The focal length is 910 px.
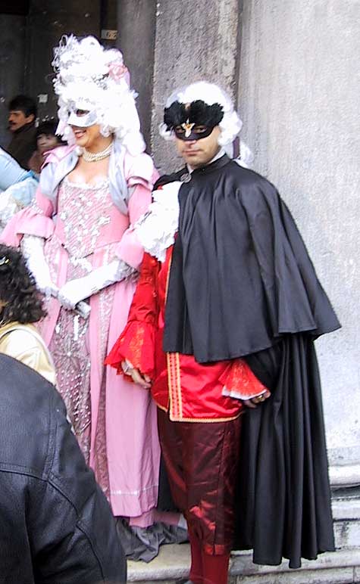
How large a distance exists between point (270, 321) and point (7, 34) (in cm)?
502

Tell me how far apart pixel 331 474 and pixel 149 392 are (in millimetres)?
825

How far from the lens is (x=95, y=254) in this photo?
3.33 meters

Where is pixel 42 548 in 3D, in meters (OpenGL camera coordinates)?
(-0.23, -0.43, -1.51)

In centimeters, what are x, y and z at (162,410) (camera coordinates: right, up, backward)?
(-6, -41, -318)

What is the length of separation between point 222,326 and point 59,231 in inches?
32.1

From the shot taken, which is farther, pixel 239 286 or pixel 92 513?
pixel 239 286

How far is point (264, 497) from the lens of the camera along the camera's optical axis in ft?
9.99

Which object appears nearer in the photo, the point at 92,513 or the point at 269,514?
the point at 92,513

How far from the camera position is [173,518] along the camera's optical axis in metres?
3.46

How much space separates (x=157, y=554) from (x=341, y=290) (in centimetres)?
126

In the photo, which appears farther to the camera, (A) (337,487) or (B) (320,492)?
(A) (337,487)

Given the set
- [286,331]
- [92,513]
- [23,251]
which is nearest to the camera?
[92,513]

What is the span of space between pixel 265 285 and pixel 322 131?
89 centimetres

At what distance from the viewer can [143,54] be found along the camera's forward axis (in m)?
3.76

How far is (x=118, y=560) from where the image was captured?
1.67 m

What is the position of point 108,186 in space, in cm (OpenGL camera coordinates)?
(-26, 39, -331)

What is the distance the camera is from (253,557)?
308cm

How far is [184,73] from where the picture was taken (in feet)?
11.7

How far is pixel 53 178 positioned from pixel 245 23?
3.17ft

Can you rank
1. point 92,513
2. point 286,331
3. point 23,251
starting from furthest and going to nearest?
point 23,251 > point 286,331 > point 92,513

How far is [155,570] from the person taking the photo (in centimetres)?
339

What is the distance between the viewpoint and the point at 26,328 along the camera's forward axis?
8.71 feet
